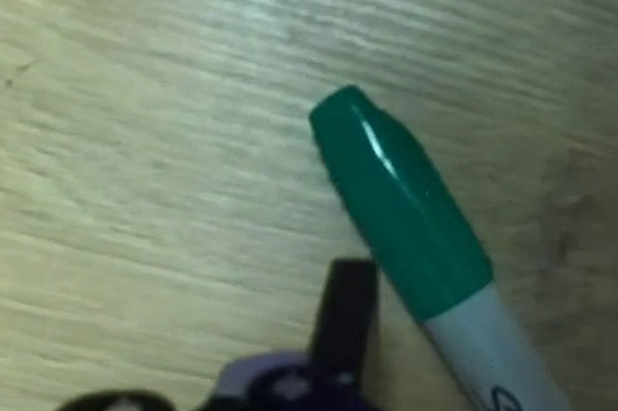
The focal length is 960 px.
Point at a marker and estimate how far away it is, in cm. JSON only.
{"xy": [402, 208], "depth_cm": 20.1}
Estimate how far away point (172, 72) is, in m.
0.219
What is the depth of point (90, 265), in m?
0.218
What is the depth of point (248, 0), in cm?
22.0
